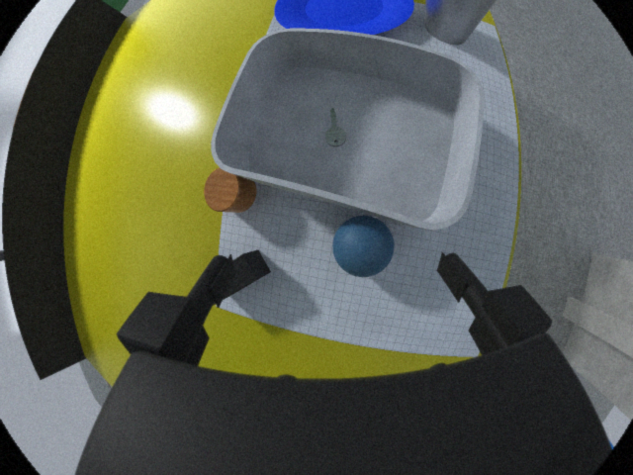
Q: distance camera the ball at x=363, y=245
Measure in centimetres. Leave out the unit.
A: 17.7
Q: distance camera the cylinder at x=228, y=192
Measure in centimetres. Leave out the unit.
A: 21.6
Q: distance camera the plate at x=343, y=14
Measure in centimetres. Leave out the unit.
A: 20.7
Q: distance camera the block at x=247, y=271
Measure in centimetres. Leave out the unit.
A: 21.9
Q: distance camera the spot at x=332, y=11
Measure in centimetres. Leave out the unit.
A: 20.9
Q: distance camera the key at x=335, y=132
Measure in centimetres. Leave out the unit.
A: 22.3
